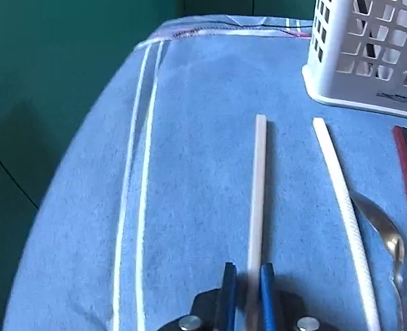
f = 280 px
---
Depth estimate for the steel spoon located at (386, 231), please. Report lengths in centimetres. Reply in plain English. 12.7cm.
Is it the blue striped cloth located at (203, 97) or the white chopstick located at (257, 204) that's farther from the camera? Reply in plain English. The blue striped cloth, it's more distant.
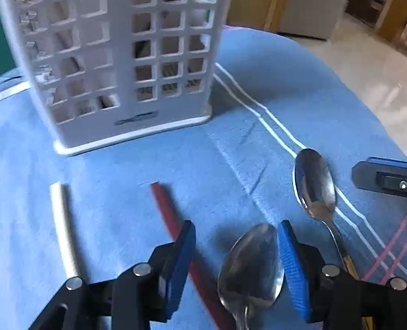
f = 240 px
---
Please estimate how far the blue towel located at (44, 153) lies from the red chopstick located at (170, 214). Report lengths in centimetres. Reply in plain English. Approximately 12.3cm.
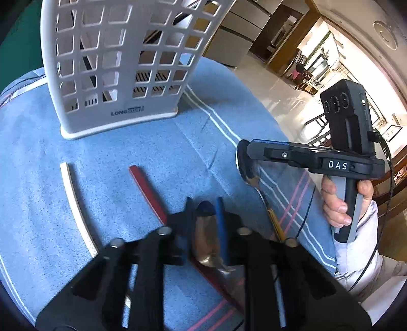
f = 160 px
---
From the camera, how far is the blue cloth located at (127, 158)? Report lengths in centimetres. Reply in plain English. Depth: 12.9cm.
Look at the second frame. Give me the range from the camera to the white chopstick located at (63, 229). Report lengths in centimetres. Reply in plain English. Its depth is about 13.1cm.
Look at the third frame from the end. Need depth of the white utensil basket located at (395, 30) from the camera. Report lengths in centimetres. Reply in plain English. It's 14.7cm away.
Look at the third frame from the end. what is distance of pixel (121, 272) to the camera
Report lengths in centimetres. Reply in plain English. 13.1cm.
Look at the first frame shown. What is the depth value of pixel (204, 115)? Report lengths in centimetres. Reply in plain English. 20.7cm.
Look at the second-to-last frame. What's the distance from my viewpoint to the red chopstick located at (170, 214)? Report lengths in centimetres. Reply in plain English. It's about 14.7cm away.
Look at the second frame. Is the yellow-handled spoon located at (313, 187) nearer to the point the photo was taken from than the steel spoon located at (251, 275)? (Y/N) N
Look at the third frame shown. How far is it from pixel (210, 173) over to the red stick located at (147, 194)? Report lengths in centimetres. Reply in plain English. Roughly 6.7cm.
